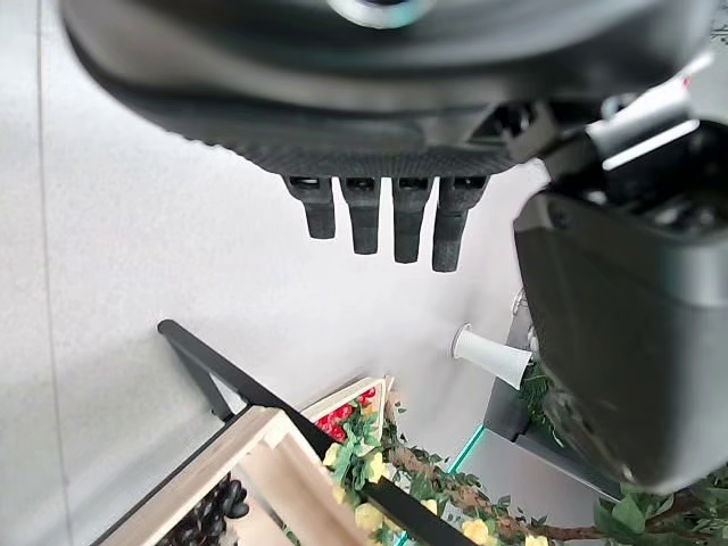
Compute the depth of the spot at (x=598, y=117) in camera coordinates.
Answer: approx. 5.5 centimetres
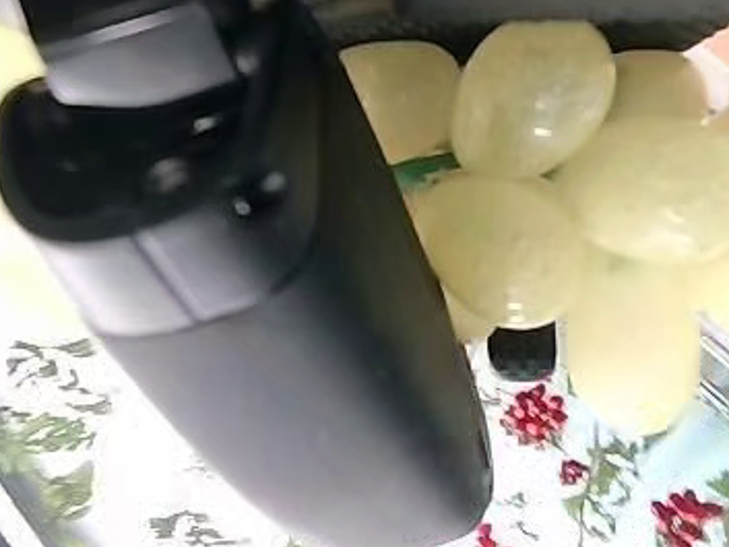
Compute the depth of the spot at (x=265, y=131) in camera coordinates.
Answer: approx. 5.6 centimetres
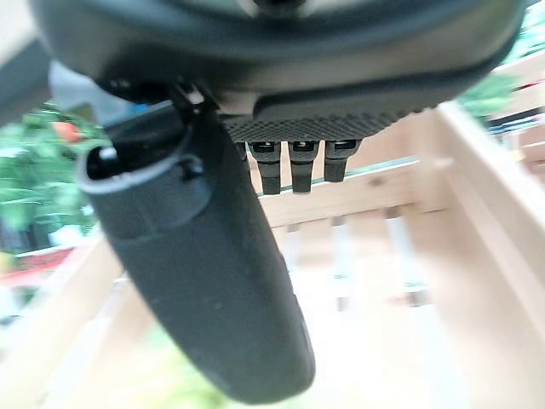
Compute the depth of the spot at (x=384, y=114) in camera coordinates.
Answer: approx. 6.6 centimetres
